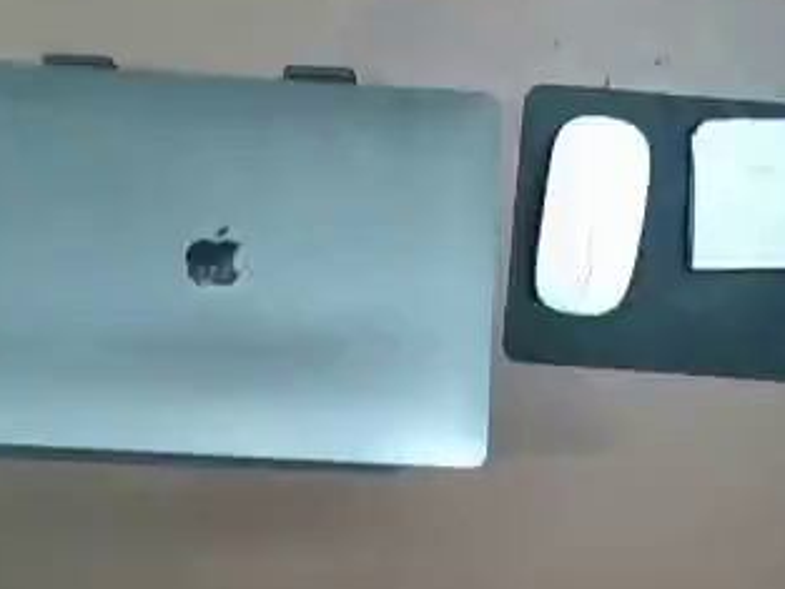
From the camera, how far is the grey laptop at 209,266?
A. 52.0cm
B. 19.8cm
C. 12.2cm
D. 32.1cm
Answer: A
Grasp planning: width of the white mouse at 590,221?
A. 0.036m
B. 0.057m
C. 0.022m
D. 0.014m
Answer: B
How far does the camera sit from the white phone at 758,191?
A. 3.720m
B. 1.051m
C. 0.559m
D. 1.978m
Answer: C
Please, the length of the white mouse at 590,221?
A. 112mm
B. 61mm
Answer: A
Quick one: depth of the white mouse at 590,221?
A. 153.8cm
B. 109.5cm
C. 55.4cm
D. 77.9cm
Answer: C
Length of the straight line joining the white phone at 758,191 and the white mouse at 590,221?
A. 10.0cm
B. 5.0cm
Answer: A
